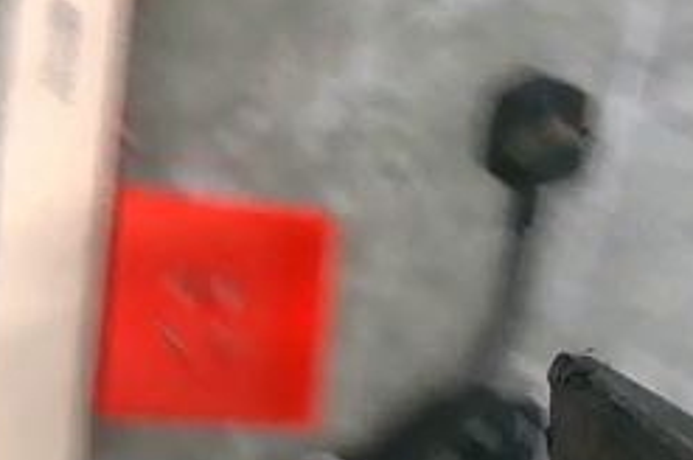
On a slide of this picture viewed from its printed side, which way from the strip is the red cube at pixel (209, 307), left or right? Right
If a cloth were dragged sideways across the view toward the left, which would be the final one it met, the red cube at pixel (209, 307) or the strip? The strip
